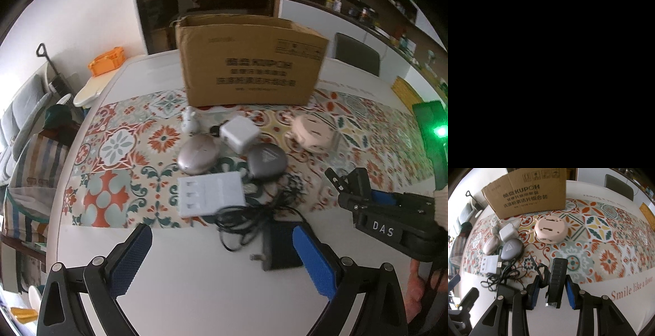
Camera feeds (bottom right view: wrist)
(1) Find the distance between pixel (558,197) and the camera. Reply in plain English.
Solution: Looks like 15.9 cm.
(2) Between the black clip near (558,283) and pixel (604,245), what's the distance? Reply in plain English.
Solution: My estimate is 15.4 cm.
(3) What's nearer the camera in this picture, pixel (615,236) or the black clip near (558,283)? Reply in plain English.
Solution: Looks like the black clip near (558,283).
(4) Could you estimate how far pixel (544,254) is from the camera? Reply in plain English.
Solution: 16.8 cm from the camera.
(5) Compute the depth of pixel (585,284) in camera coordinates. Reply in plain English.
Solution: Roughly 14.1 cm.
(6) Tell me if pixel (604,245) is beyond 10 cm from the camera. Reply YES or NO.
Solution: YES.
